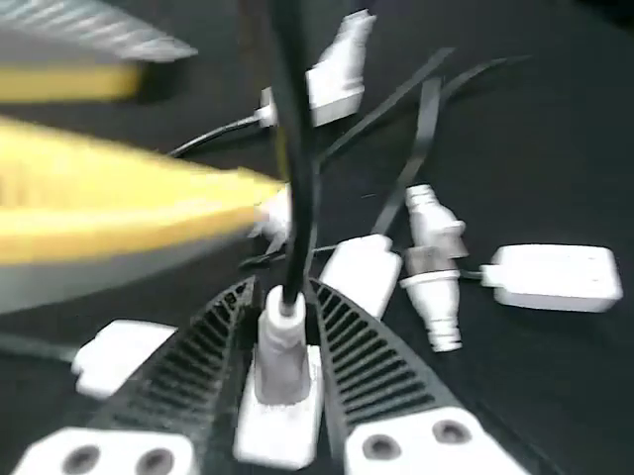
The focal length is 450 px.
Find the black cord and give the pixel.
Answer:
(288, 148)

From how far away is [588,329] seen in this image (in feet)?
0.771

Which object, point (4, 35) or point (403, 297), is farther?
point (403, 297)

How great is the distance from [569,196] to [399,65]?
14.1 centimetres

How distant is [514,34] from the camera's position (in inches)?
13.08

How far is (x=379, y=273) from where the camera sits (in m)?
0.221

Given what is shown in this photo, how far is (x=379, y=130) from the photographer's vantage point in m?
0.286

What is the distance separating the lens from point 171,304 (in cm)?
22.0

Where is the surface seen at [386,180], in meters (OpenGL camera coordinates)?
(0.036, 0.035, -0.269)

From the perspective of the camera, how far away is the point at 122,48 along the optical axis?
112 mm

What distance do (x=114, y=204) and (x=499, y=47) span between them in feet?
1.063

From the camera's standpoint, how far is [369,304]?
212mm

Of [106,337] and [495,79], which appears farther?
[495,79]

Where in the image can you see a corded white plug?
[282,380]

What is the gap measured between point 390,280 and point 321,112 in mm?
123

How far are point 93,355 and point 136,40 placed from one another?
14.6cm

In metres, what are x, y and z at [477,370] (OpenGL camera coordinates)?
(0.073, -0.065, -0.218)

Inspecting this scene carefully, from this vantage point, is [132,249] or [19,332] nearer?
[132,249]

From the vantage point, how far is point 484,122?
29.2cm
